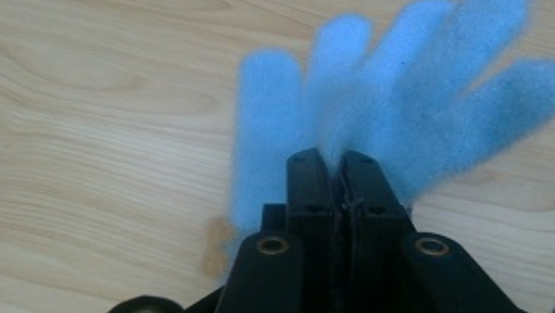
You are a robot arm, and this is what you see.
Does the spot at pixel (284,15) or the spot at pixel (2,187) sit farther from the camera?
spot at pixel (284,15)
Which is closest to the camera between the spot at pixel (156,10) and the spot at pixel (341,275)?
spot at pixel (341,275)
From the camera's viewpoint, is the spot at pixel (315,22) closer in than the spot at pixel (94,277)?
No
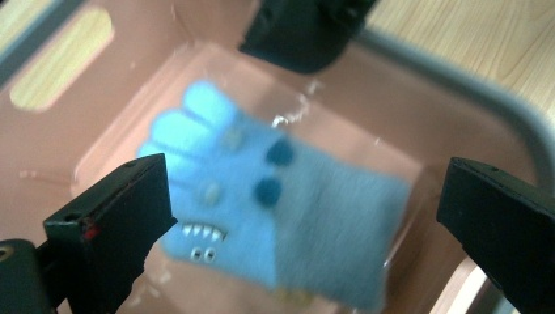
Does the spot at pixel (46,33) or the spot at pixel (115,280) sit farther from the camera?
spot at pixel (46,33)
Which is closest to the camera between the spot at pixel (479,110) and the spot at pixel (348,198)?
spot at pixel (479,110)
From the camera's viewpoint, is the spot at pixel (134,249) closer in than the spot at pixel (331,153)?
Yes
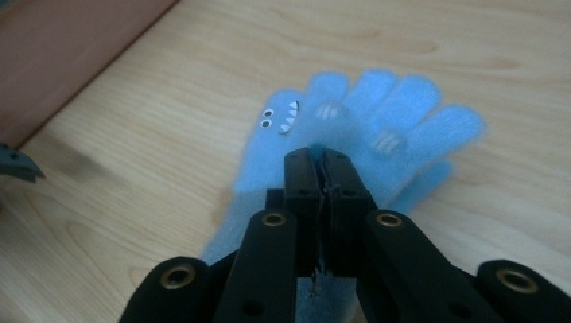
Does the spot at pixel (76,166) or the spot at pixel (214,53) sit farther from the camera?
spot at pixel (214,53)
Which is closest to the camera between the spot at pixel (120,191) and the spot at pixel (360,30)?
spot at pixel (120,191)
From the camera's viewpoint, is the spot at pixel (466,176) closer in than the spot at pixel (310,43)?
Yes
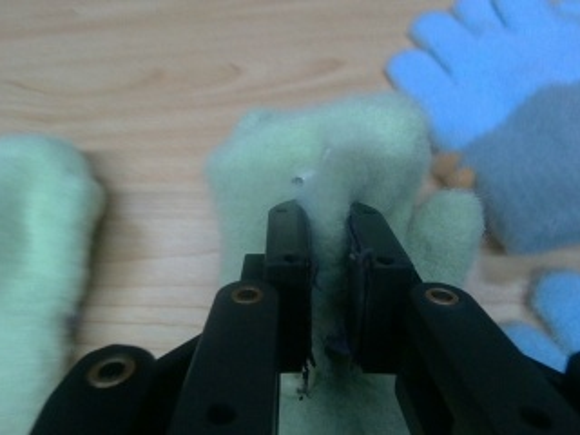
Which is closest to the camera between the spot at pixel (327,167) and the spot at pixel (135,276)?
spot at pixel (327,167)
